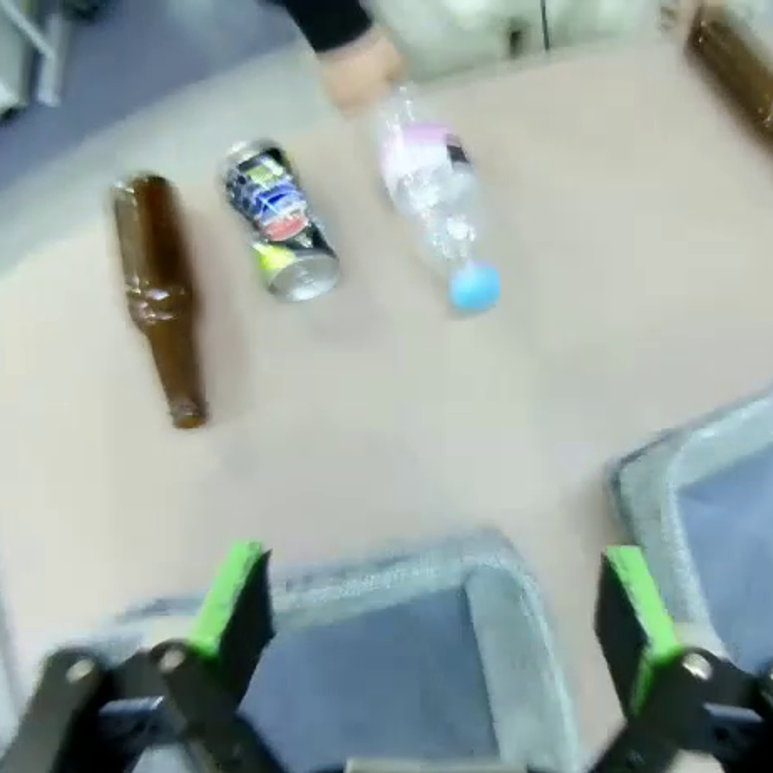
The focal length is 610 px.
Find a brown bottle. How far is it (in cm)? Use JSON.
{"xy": [161, 302], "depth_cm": 39.5}
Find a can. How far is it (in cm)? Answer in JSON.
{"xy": [290, 246], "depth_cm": 39.1}
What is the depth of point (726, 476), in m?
0.367
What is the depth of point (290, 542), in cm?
40.0
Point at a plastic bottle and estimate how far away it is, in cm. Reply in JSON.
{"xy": [429, 174], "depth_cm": 38.4}
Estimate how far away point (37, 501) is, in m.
0.429
